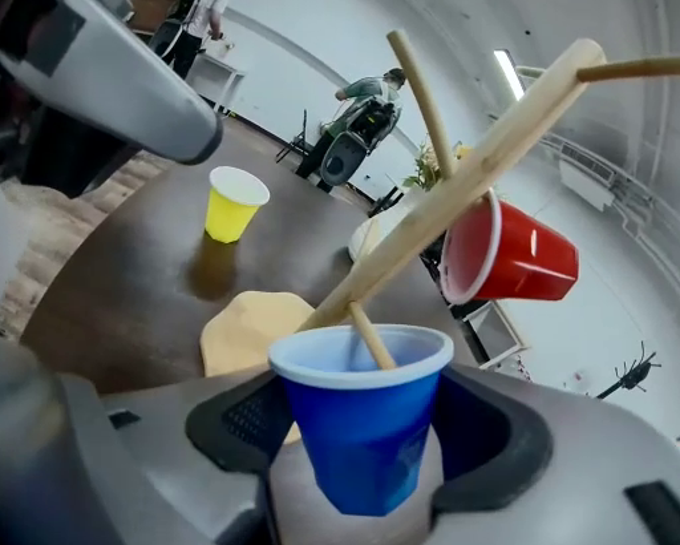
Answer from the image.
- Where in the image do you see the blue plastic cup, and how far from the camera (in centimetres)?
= 355,394, 5.3 cm
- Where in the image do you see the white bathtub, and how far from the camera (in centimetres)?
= Can't see any white bathtub.
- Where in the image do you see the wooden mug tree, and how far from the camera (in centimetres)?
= 473,168, 7.1 cm
